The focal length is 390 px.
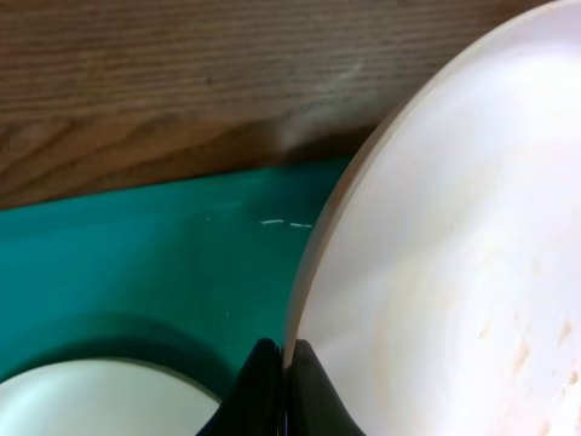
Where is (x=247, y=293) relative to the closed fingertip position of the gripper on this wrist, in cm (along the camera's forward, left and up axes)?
(11.9, 2.1, -0.7)

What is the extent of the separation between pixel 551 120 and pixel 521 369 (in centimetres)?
7.7

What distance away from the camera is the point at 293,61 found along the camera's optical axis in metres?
0.203

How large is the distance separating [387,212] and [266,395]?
0.181 feet

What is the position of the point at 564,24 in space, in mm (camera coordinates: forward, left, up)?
(99, -68, 48)

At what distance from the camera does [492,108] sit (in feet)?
0.339

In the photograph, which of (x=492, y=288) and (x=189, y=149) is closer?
(x=492, y=288)

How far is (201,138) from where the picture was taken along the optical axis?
206 mm

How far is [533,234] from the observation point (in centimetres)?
11.6

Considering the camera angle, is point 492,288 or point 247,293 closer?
point 492,288

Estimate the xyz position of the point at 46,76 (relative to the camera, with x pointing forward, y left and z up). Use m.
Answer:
(0.199, 0.126, 0.073)

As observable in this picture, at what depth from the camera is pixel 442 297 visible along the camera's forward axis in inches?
4.39

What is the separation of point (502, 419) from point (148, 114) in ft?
0.661

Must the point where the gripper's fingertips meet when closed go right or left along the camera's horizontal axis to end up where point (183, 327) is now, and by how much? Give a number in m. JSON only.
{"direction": "left", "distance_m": 0.056}

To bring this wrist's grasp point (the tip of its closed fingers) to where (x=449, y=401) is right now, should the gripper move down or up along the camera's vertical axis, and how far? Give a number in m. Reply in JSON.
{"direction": "down", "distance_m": 0.022}

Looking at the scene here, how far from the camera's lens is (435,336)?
0.371 ft

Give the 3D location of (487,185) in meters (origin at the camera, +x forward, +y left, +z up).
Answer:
(0.109, -0.054, 0.009)

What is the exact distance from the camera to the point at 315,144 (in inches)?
8.23

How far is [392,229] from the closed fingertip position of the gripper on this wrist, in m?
0.043

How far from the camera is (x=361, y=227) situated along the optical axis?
0.100m

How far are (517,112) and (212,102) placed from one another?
14.5 centimetres

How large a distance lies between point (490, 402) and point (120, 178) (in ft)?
0.631

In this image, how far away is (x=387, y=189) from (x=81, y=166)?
0.173 meters

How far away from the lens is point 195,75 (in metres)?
0.202
